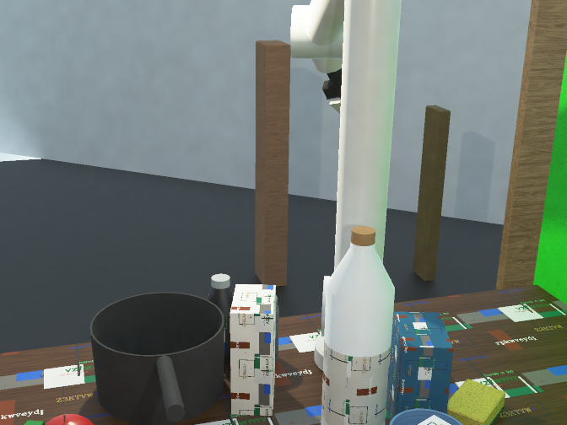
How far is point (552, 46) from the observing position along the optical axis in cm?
217.0

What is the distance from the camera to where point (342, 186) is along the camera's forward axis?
106.3 centimetres

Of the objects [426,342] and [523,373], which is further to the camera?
[523,373]

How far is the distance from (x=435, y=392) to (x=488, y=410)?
0.117 metres

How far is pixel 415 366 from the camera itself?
95.2cm

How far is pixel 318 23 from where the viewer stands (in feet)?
4.095

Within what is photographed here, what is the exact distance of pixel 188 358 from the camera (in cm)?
101.1

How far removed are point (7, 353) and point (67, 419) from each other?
348 millimetres

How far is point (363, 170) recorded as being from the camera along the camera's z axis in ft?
3.391

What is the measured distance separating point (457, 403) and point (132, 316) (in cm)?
52.0

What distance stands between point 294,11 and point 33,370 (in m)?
0.780

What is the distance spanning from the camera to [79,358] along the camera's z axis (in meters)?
1.196

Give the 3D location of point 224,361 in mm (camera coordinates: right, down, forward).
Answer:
(-97, 245, 1189)

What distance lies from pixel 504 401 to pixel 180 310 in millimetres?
518

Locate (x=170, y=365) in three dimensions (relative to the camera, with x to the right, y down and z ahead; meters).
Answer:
(-0.150, 0.204, 0.961)

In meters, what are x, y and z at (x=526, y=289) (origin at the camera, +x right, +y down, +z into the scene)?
(0.489, 0.156, 1.474)

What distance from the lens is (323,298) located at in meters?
1.130

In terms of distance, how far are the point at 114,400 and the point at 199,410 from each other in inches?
4.87

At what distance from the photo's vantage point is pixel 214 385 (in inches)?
42.21
